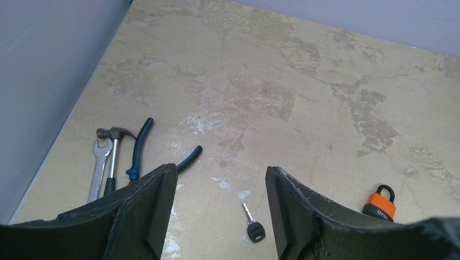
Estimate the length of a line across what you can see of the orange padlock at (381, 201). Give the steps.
Real size: about 4.2 cm
Edges: (369, 198), (393, 204)
Size in the image = sqrt((393 - 369)^2 + (204 - 198)^2) = 25 px
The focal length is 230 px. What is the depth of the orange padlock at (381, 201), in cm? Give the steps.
Depth = focal length * real size / size in the image = 230 * 4.2 / 25 = 38.6 cm
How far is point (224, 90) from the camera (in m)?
0.47
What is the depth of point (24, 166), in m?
0.36
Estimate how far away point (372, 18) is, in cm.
55.4
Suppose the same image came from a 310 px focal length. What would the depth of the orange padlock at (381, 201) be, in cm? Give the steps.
Depth = focal length * real size / size in the image = 310 * 4.2 / 25 = 52.1 cm
